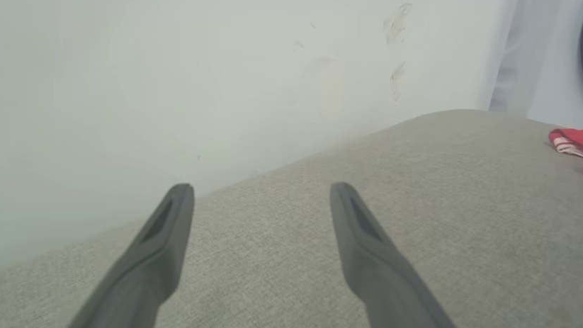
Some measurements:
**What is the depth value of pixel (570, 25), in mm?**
762 millimeters

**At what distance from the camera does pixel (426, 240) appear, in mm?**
230 millimeters

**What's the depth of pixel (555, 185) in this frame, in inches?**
11.9 inches

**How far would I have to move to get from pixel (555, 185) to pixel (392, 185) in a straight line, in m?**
0.140 meters

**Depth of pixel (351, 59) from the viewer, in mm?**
593 millimeters

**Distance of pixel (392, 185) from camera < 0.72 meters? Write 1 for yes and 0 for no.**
1

